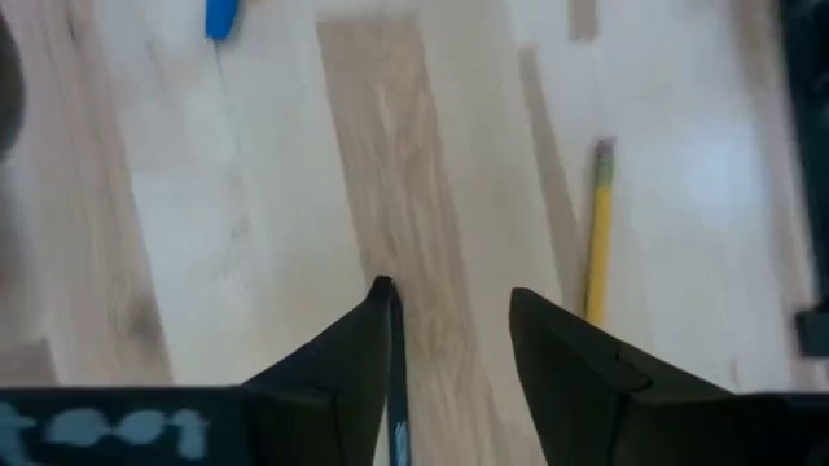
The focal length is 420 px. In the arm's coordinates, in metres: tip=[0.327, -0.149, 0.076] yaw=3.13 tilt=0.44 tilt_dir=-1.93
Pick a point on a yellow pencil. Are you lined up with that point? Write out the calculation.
Yellow pencil: at (597, 233)
Going straight down, the gripper lands at: (411, 291)
Offset right in the picture ≈ 0.090 m
Offset up in the picture ≈ 0.027 m
Picture right, in the arm's axes = (cos(yaw), sin(yaw)) = (cos(3.13), sin(3.13)) = (-1.000, 0.012)
Picture up, in the arm's axes = (-sin(yaw), cos(yaw)) = (-0.012, -1.000)
Move = offset right · picture right + offset up · picture up = 0.090 · (-1.000, 0.012) + 0.027 · (-0.012, -1.000) = (-0.090, -0.026) m
Target = tip + move = (0.327, -0.149) + (-0.090, -0.026) = (0.237, -0.175) m
Length of the move = √((-0.090)² + (-0.026)²) = 0.094 m
Lined up (within 0.02 m)? 0.094 ≥ 0.02, so no
